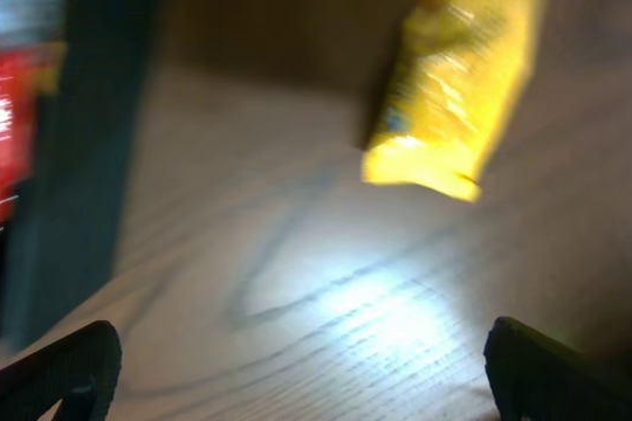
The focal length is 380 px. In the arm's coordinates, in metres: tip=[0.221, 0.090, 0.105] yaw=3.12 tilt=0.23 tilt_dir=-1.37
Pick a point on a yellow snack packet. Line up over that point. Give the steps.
Yellow snack packet: pixel (460, 76)
Going straight down, the gripper lands at: (311, 227)
Offset right in the picture ≈ 0.065 m
Offset up in the picture ≈ 0.077 m
Picture right, in the arm's axes = (cos(yaw), sin(yaw)) = (cos(3.12), sin(3.12)) = (-1.000, 0.022)
Picture up, in the arm's axes = (-sin(yaw), cos(yaw)) = (-0.022, -1.000)
Move = offset right · picture right + offset up · picture up = 0.065 · (-1.000, 0.022) + 0.077 · (-0.022, -1.000) = (-0.067, -0.076) m
Goal = tip + move = (0.221, 0.090) + (-0.067, -0.076) = (0.154, 0.014) m
Distance to move = √((-0.067)² + (-0.076)²) = 0.101 m
Lined up before moving (within 0.02 m)? 0.101 ≥ 0.02, so no
